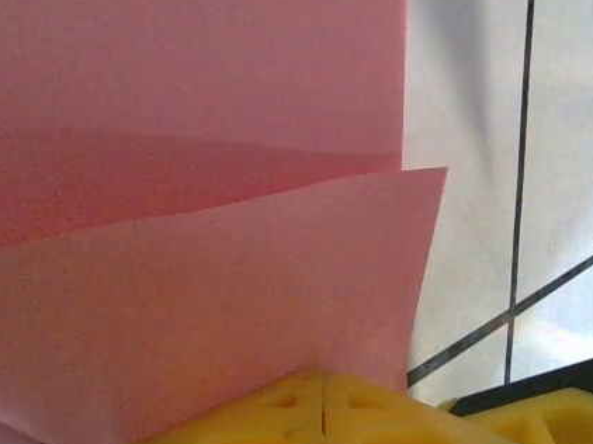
Depth to the spot at (x=455, y=179), please. (in cm)

12.4

Report the point-to-point distance between the spot at (x=368, y=235) and the spot at (x=270, y=127). (in cm)

3.1

How far away does the spot at (x=270, y=127) sit from the point where this was shot, in cm?

8.3

Measured from the camera, is the spot at (x=374, y=329) farther than the spot at (x=256, y=264)? Answer yes or no.

Yes

